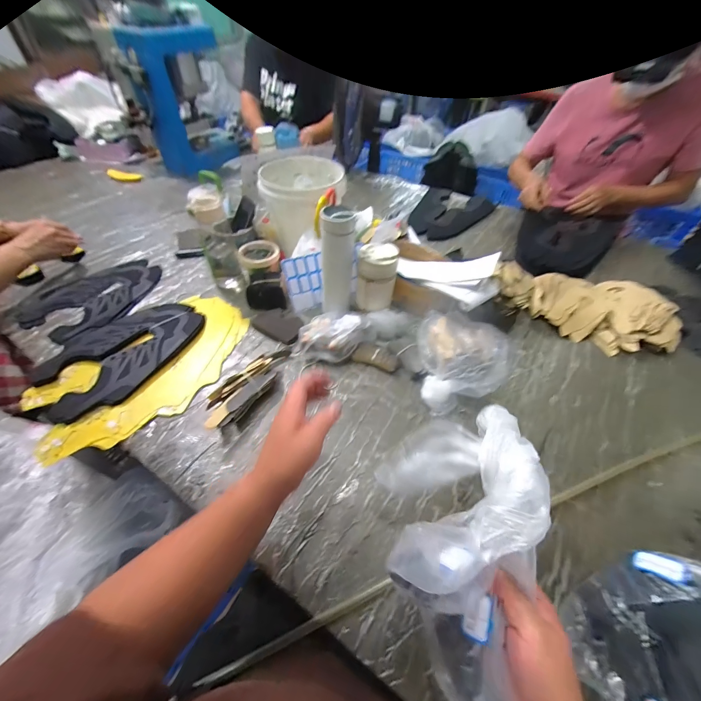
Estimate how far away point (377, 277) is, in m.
0.60
